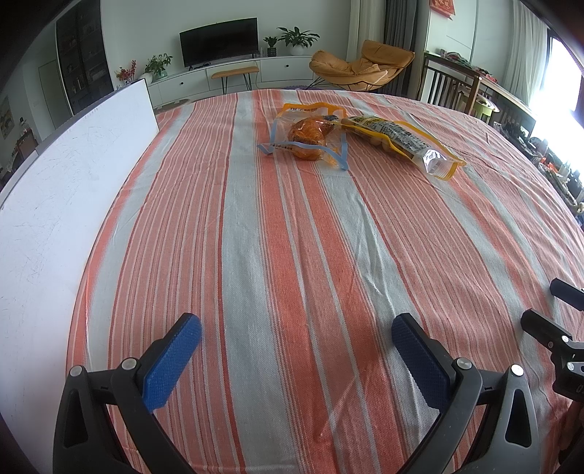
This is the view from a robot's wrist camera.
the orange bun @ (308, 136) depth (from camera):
202 millimeters.
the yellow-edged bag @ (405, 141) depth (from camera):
189 millimeters.
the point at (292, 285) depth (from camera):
124 millimeters.
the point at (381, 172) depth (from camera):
189 millimeters.
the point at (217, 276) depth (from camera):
128 millimeters.
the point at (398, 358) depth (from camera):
98 millimeters.
